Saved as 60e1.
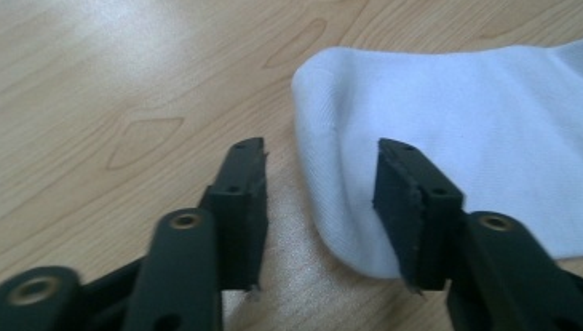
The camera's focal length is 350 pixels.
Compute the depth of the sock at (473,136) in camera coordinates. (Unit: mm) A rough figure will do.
Around 124 mm.
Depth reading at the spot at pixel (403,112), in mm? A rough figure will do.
Around 129 mm.
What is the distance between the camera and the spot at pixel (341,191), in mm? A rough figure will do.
Around 90 mm.
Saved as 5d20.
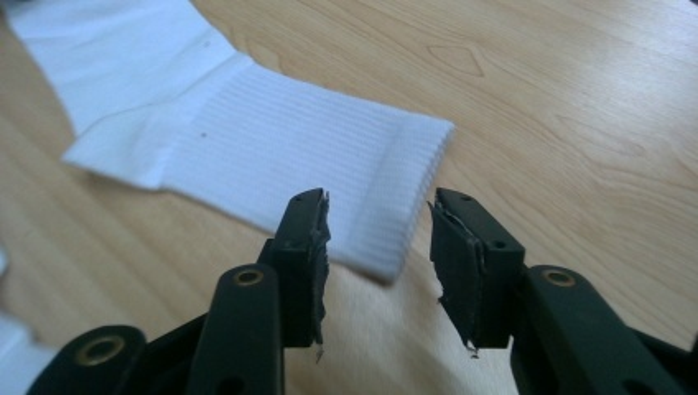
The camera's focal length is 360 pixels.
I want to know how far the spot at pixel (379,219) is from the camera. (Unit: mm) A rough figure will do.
Around 137 mm.
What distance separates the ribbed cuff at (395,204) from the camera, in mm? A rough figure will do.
Around 139 mm.
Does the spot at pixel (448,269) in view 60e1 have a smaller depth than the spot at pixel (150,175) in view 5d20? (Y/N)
Y.
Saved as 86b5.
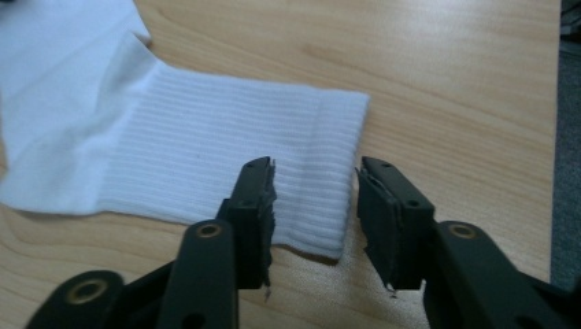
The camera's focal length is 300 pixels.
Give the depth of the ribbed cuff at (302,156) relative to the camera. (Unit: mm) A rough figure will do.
Around 127 mm.
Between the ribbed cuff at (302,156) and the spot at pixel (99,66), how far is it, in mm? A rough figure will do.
Around 121 mm.
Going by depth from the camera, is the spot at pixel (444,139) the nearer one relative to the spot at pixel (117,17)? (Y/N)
Y.
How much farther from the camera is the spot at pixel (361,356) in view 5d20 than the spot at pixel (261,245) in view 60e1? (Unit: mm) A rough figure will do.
28 mm.
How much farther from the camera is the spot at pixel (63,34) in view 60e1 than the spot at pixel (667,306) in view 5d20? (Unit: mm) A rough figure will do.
31 mm.
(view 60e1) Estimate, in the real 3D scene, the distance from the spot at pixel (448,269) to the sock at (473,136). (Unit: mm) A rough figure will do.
Around 66 mm.
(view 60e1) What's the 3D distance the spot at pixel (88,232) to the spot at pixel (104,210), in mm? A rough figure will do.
Around 8 mm.
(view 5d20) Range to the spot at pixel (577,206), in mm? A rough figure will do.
Around 138 mm.
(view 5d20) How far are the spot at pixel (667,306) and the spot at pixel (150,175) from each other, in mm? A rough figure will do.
Around 197 mm.
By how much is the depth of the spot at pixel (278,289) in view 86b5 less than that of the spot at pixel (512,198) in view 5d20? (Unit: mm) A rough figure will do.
31 mm.
